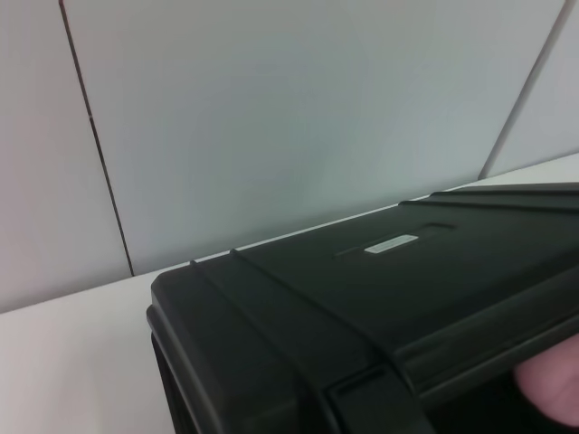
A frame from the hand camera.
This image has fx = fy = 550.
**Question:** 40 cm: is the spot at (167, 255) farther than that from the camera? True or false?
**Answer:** true

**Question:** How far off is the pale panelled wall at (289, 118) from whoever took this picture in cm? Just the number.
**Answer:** 43.2

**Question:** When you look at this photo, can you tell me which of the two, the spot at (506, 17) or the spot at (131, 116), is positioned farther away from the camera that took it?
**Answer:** spot at (506, 17)

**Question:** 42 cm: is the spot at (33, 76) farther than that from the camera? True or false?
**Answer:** false

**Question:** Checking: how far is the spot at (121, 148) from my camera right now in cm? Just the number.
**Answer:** 39.0

